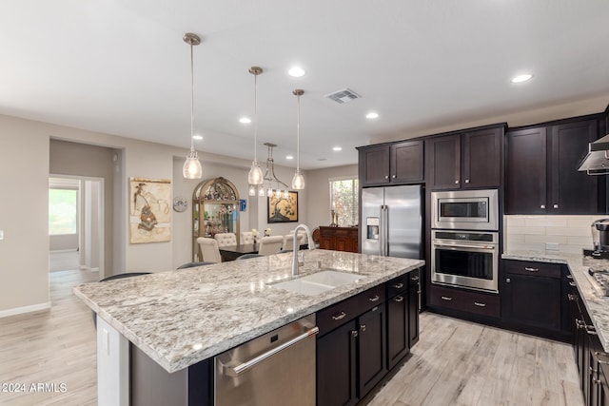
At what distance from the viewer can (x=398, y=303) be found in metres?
2.48

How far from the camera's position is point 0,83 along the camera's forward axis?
9.37 ft

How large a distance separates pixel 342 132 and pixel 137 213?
3.84m

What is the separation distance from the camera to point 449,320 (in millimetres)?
3734

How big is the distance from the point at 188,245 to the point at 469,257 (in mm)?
5424

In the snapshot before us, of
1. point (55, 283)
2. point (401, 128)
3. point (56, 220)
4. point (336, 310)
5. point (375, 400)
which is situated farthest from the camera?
point (56, 220)

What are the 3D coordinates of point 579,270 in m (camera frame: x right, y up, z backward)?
(2.34, -0.57, -2.43)

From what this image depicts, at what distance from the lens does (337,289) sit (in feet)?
6.02

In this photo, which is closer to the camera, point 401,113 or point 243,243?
point 401,113

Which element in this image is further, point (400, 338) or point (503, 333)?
point (503, 333)

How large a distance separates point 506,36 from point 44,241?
5951mm

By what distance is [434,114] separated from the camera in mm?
3764

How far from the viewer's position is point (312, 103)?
11.1 ft

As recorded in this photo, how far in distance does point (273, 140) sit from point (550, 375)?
4.65 metres

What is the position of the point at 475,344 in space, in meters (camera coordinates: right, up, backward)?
(1.84, -1.52, -3.07)

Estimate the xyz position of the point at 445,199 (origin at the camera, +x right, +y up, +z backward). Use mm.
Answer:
(1883, 51, -3807)

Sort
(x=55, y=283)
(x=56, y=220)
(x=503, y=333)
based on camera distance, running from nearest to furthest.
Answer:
1. (x=503, y=333)
2. (x=55, y=283)
3. (x=56, y=220)

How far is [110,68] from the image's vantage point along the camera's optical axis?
2576 millimetres

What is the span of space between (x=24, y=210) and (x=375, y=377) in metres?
5.01

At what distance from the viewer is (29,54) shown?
233 cm

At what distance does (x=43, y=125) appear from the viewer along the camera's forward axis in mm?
4164

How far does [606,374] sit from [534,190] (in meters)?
2.71

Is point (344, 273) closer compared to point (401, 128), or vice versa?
point (344, 273)
